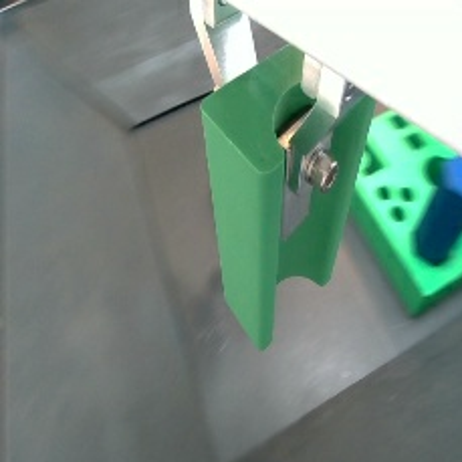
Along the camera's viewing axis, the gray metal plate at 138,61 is 61.0 cm out.
